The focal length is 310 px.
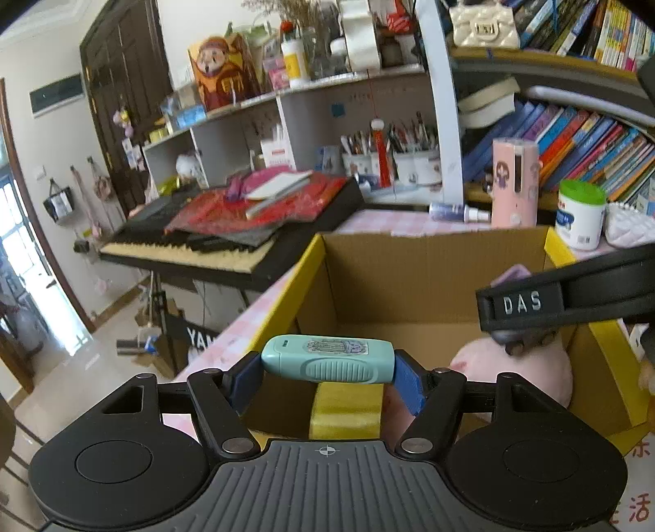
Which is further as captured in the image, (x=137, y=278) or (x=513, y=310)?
(x=137, y=278)

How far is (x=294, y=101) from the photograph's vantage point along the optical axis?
71.5 centimetres

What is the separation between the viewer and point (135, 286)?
2198mm

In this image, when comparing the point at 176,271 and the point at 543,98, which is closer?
the point at 543,98

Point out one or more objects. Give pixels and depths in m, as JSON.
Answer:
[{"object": "electronic keyboard", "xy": [213, 250], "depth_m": 0.591}, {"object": "pink plush toy", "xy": [528, 368], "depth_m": 0.172}, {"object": "teal stapler", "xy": [328, 360], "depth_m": 0.138}]

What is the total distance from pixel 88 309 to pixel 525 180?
104.98 inches

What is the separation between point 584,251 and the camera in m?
0.38

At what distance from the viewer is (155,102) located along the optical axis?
3.962 feet

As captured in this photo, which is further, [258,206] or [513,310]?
[258,206]

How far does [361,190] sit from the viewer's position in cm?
72.7

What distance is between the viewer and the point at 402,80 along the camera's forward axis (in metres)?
0.71

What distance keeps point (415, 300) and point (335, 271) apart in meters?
0.09

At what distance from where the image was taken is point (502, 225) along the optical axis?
45.9 centimetres

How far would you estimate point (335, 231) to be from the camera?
60.2 centimetres

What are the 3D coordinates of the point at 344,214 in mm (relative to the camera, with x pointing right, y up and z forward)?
(33, 143, 632)

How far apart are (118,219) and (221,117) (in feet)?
5.50

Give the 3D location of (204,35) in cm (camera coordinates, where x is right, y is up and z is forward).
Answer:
(-50.7, 99.9, 85.7)

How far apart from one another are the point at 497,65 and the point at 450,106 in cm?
18.6
